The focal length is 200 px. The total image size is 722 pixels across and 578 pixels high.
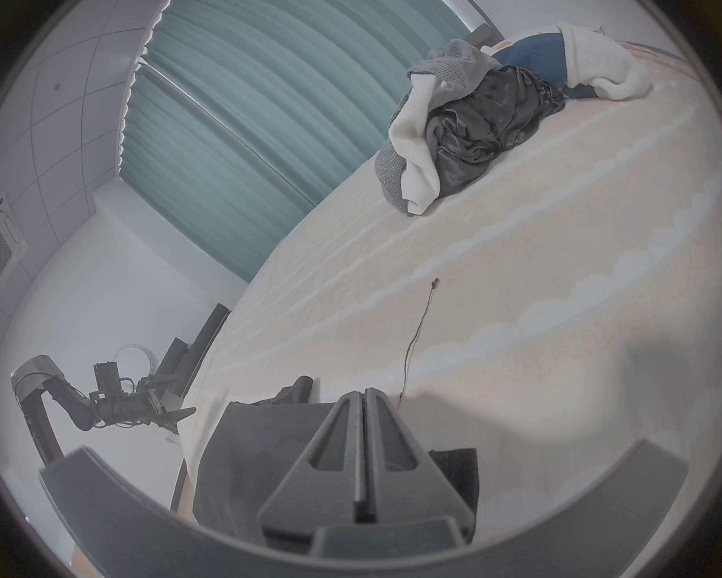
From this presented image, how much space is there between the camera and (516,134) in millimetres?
158

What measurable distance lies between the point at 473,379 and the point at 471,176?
0.633 feet

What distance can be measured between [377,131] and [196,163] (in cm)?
168.2

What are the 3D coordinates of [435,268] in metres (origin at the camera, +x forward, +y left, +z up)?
(0.152, -0.058, 0.016)

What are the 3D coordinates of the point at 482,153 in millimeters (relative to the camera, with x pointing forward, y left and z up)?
(169, -130, 143)

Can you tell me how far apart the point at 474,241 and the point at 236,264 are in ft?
9.033

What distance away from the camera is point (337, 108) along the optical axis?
1066 millimetres

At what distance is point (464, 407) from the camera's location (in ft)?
0.264

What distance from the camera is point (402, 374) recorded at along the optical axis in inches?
4.57

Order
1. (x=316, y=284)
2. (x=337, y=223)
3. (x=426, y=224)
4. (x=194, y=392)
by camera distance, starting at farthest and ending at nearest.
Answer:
(x=194, y=392) > (x=337, y=223) > (x=316, y=284) > (x=426, y=224)

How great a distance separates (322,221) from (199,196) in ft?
6.378

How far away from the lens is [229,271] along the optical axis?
2.391 meters

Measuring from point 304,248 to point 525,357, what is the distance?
57.8 centimetres

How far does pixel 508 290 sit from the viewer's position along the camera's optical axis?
3.87 inches

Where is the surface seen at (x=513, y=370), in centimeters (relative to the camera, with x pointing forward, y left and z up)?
(7.4, -6.9, -3.7)

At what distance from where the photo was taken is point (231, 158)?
1.350m

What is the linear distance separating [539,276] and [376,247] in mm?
181

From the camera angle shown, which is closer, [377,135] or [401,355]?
[401,355]

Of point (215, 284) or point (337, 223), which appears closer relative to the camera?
point (337, 223)

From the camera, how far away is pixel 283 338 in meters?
0.279

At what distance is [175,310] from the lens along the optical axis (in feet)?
6.115

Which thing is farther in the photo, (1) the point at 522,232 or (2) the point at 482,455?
(1) the point at 522,232

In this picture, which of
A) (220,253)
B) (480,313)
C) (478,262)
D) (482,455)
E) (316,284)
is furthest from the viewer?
(220,253)
